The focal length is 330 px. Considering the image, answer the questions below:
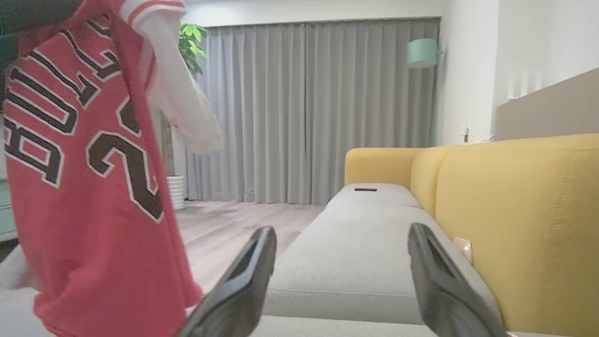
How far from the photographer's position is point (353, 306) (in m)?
0.66

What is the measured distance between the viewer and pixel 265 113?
413.1cm

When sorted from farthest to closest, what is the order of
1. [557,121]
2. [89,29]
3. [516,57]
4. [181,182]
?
[181,182] → [516,57] → [557,121] → [89,29]

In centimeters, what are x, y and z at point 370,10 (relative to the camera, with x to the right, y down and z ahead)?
(79.1, -173.8, 377.5)

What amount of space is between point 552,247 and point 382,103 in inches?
135.20

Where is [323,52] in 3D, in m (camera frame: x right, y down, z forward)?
(0.290, -1.327, 3.959)

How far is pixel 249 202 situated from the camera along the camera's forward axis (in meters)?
4.14

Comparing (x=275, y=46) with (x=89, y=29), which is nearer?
(x=89, y=29)

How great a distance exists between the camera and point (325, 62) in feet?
12.97

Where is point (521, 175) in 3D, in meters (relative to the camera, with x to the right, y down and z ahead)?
(0.468, 0.012, 0.647)

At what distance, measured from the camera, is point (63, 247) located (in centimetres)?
24.9

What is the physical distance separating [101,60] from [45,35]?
0.04m

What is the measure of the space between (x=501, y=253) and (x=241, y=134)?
12.334 feet

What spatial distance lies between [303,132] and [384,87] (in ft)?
3.49

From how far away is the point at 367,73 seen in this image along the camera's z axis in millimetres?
3842

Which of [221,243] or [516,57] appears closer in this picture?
[516,57]

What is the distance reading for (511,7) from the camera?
1706 mm

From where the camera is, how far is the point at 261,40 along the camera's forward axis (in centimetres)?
413.1

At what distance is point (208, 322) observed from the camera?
0.07 meters

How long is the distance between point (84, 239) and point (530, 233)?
681 mm

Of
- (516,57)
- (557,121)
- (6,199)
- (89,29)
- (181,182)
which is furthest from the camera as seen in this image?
(181,182)

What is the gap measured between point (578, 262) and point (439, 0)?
3.81 metres

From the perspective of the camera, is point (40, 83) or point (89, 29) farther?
point (89, 29)
